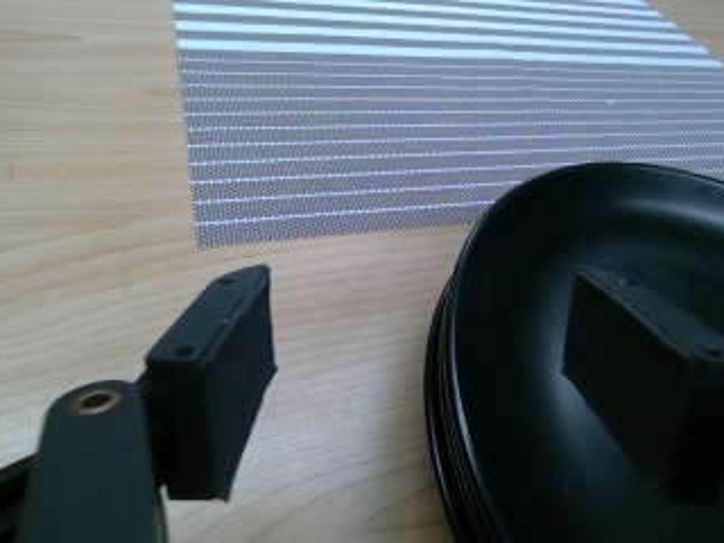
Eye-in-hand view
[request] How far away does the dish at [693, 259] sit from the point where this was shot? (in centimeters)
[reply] 20.5
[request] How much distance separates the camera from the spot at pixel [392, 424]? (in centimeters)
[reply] 16.7
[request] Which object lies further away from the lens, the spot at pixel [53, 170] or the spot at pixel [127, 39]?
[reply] spot at pixel [127, 39]
